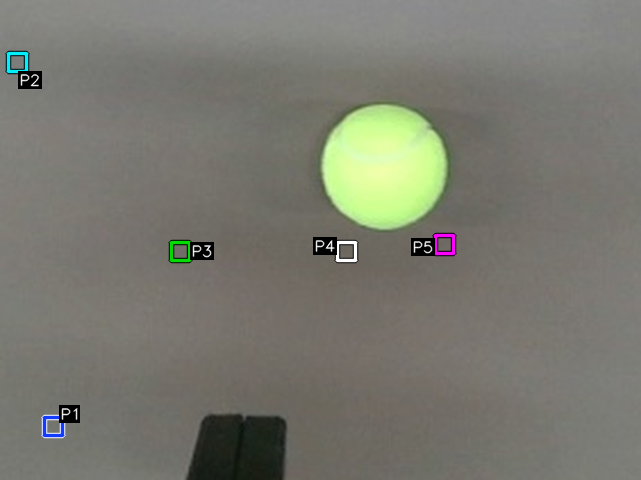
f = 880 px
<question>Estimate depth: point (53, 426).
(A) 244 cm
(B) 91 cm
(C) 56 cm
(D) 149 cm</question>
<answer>C</answer>
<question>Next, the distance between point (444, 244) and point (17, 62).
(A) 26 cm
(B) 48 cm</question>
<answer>A</answer>
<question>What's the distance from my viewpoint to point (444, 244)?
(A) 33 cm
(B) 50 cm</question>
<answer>B</answer>
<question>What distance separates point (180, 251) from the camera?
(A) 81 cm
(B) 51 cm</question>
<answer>B</answer>
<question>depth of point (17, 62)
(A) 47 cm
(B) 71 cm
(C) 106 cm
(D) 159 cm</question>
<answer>A</answer>
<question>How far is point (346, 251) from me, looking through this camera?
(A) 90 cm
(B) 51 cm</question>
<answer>B</answer>
